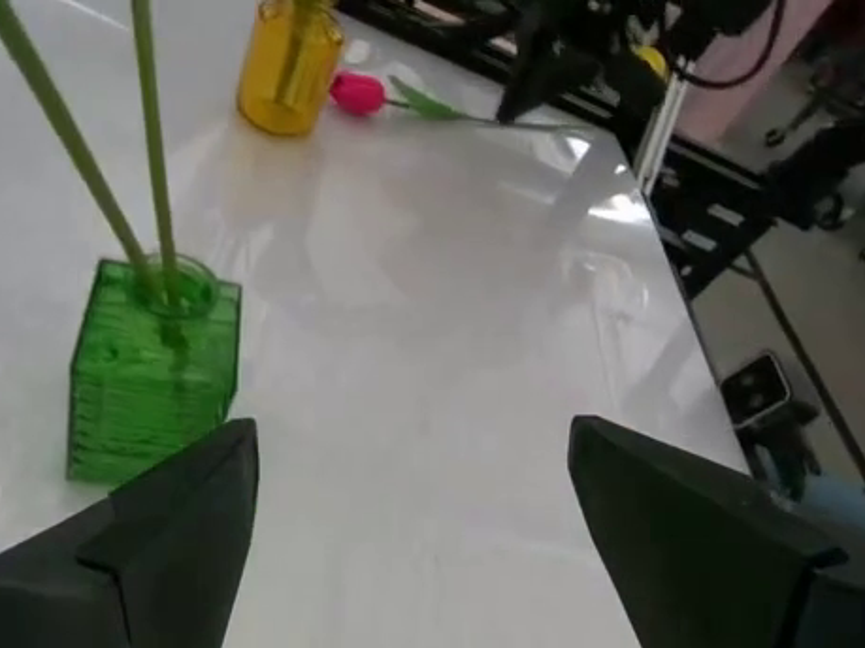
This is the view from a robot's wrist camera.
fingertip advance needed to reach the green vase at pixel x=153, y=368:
0.08 metres.
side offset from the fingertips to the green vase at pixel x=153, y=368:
Left by 0.07 metres.
